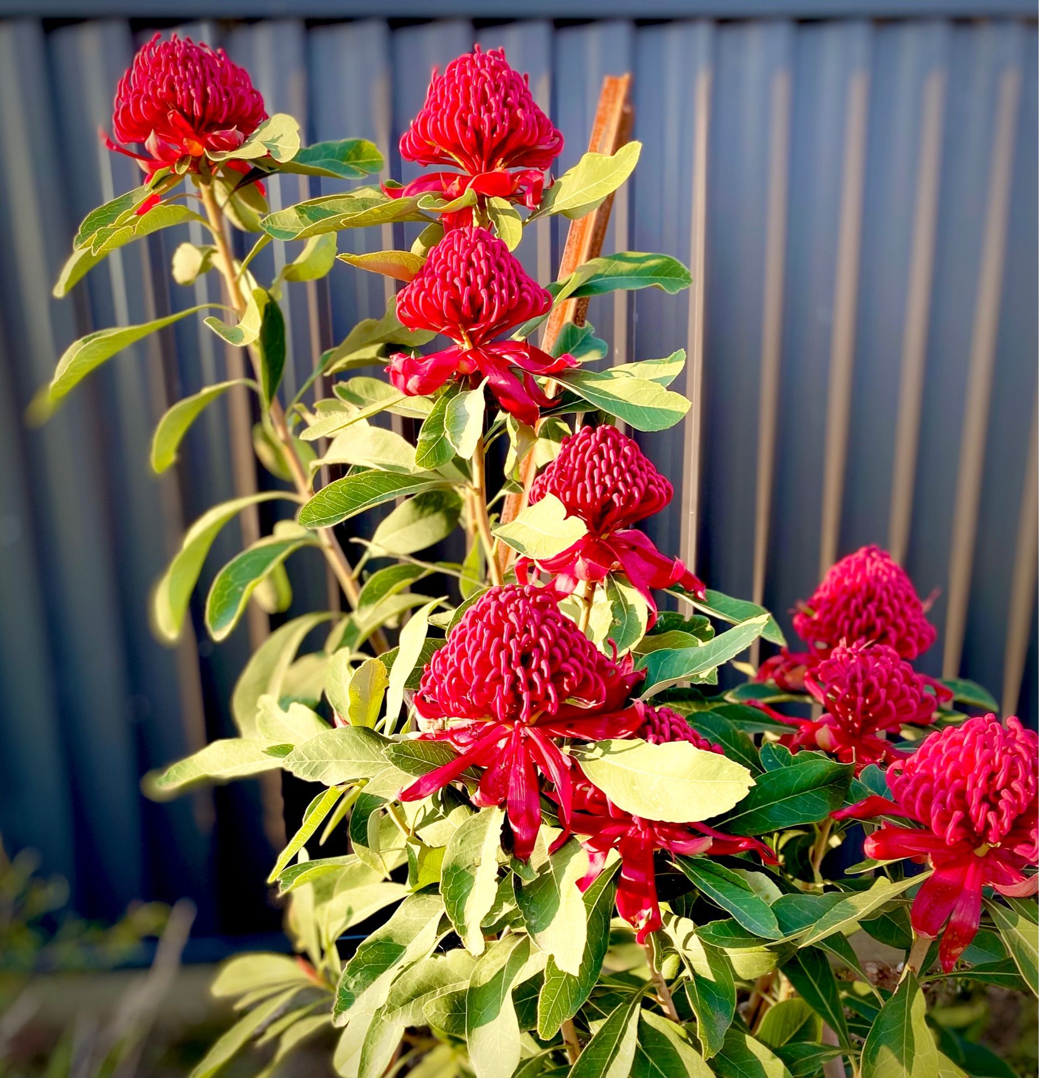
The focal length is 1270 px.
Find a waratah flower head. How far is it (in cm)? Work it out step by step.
Location: (518, 662)
Edge pixels: (426, 666), (635, 675)
Size in the image = √((635 - 426)² + (675 - 666)²) = 209 px
True size ≈ 12.3 cm
Depth = focal length · true size / size in the image = 1270 · 12.3 / 209 = 74.7 cm
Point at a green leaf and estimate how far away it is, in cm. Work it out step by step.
Location: (664, 779)
Edge pixels: (576, 758), (744, 792)
Size in the image = √((744 - 576)² + (792 - 758)²) = 171 px
True size ≈ 9.9 cm
Depth = focal length · true size / size in the image = 1270 · 9.9 / 171 = 73.5 cm
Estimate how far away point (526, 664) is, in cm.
74.3
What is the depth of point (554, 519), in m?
0.799
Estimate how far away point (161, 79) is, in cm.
90.0
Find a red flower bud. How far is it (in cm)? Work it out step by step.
Location: (481, 118)
Edge pixels: (418, 114), (561, 133)
Size in the image = √((561 - 418)² + (133 - 114)²) = 144 px
True size ≈ 9.7 cm
Depth = focal length · true size / size in the image = 1270 · 9.7 / 144 = 85.5 cm
